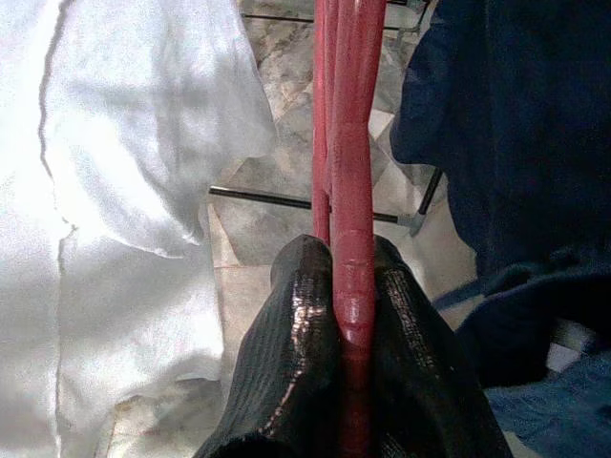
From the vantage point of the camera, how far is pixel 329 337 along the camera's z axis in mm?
60

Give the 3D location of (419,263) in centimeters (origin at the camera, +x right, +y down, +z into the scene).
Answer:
(23.8, 8.2, 81.1)

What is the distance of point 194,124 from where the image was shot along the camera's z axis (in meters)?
0.321

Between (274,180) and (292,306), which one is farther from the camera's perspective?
(274,180)

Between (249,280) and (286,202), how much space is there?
0.187m

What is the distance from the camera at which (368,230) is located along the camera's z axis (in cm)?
6.6

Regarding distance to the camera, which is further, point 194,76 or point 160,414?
point 160,414

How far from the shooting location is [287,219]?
0.836m

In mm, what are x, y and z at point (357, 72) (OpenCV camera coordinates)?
(9, -26, 65)

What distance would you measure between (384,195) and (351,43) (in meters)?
0.823

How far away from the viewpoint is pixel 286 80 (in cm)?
97.8

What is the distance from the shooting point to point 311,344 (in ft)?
0.189

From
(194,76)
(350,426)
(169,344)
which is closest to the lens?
(350,426)

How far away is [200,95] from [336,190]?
0.920ft

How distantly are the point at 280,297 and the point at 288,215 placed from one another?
77.7cm

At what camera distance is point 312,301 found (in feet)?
0.208

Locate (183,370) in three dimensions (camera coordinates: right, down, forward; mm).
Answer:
(-210, 250, 659)

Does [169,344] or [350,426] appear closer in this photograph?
[350,426]

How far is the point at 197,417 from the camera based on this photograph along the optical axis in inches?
26.08

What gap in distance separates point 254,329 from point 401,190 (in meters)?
0.845

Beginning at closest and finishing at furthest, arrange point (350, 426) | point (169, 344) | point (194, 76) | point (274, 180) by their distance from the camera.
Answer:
point (350, 426)
point (194, 76)
point (169, 344)
point (274, 180)

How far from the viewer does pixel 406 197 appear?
2.815 ft

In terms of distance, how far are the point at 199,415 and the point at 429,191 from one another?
627 millimetres
